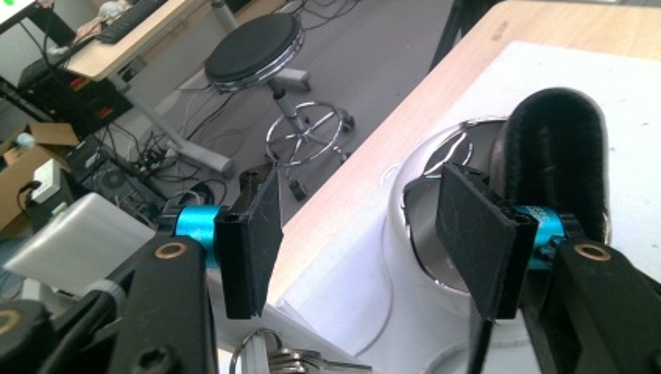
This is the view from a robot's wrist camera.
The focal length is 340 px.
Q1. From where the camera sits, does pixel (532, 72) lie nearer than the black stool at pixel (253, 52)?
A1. yep

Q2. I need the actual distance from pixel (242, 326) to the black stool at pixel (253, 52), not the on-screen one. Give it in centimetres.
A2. approx. 96.4cm

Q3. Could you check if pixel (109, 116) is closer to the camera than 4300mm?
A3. yep

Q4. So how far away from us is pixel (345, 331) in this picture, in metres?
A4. approx. 0.286m

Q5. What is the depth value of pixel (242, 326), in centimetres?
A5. approx. 9.5cm

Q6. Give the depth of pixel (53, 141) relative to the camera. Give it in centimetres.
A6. approx. 188.2cm

